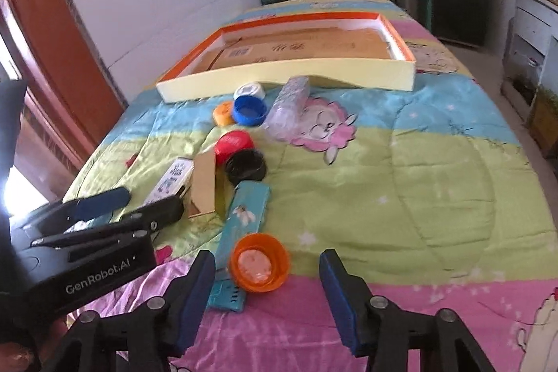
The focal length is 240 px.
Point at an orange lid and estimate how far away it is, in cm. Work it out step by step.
Pixel: (258, 264)
Endpoints: (229, 262), (289, 262)
Apparent span = 289 − 229 = 60 px
True span ≈ 3.0 cm
Distance = focal length × true span ÷ apparent span = 240 × 3.0 ÷ 60 = 12.0 cm
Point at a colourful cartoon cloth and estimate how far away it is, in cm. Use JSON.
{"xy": [420, 185], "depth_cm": 13.9}
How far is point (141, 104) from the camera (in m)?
0.318
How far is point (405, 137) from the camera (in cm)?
16.6
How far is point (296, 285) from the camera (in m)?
0.121
